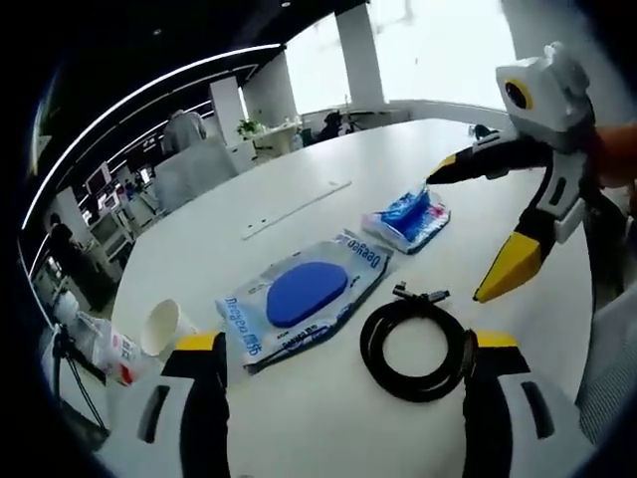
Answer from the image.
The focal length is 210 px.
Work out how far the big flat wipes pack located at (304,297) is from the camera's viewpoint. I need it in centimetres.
24.0 cm

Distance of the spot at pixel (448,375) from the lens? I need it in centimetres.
14.4 cm

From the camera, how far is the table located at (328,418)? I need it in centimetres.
13.9 cm

